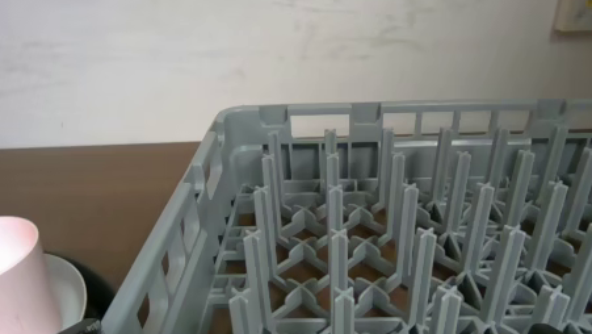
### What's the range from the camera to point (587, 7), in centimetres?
~54.5 centimetres.

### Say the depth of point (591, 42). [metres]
~0.572 metres.

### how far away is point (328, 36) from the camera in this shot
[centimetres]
~57.0 centimetres.

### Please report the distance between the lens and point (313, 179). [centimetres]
~47.1 centimetres.

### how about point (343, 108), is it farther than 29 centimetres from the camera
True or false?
True.

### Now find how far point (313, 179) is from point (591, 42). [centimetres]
~43.7 centimetres.

